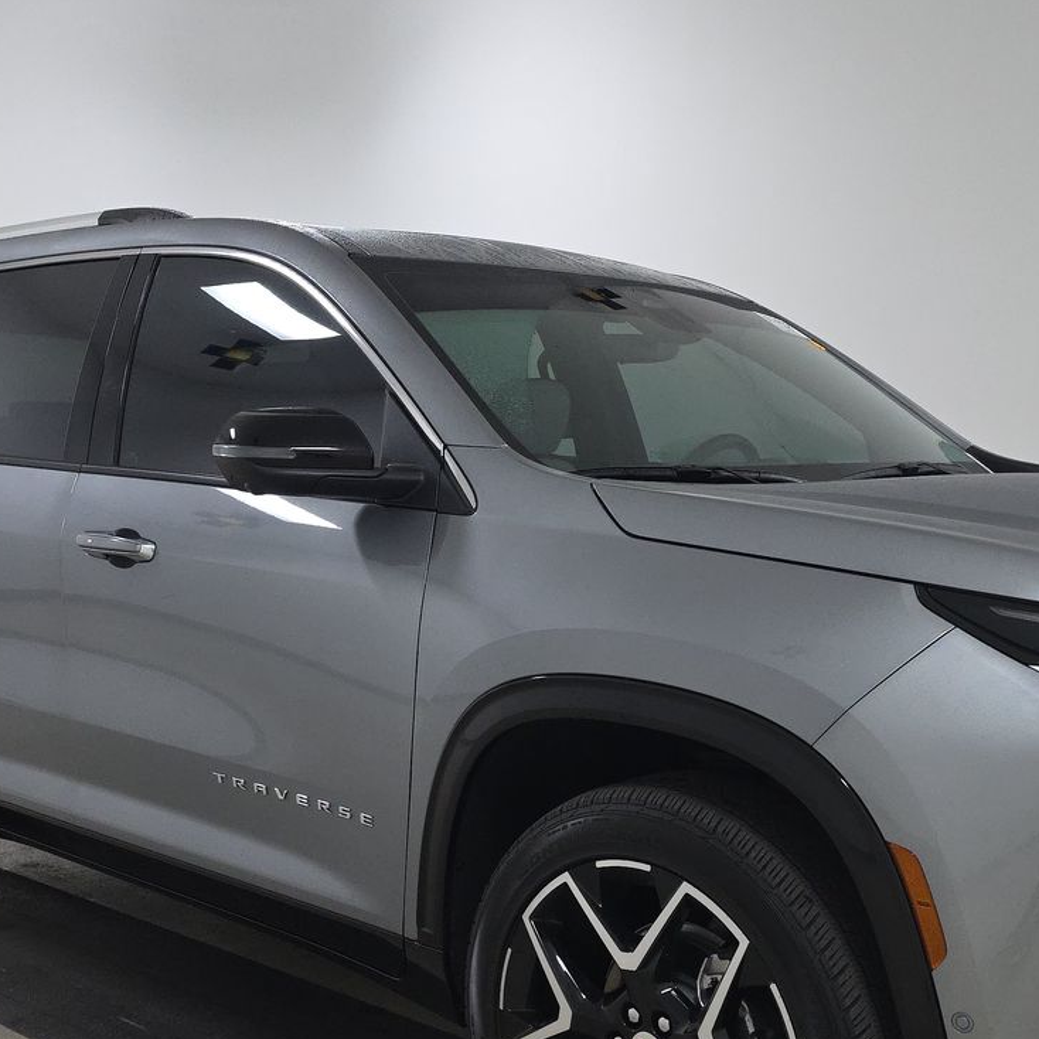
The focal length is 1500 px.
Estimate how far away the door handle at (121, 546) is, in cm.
301.1
